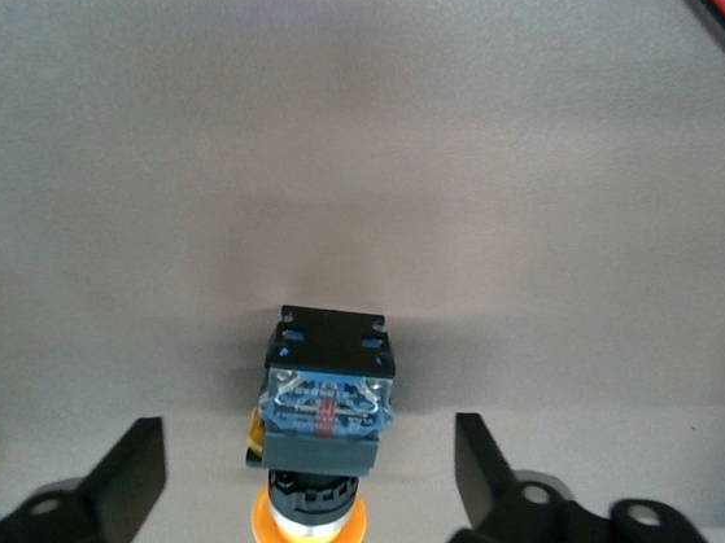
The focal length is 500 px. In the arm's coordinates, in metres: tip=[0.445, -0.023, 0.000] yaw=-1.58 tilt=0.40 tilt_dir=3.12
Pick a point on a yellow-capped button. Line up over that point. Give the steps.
Yellow-capped button: pixel (320, 414)
Going straight down, the gripper lands at: (312, 427)
Error right in the picture ≈ 0.004 m
Error up in the picture ≈ 0.025 m
Picture right, in the arm's axes = (cos(yaw), sin(yaw)) = (cos(-1.58), sin(-1.58)) = (-0.009, -1.000)
Picture up, in the arm's axes = (-sin(yaw), cos(yaw)) = (1.000, -0.009)
Move = error right × picture right + error up × picture up = 0.004 × (-0.009, -1.000) + 0.025 × (1.000, -0.009) = (0.025, -0.004) m
New position = tip + move = (0.445, -0.023) + (0.025, -0.004) = (0.470, -0.027) m
Length of the move = √(0.025² + (-0.004)²) = 0.025 m
Already lined up (within 0.02 m)? 0.025 ≥ 0.02, so no
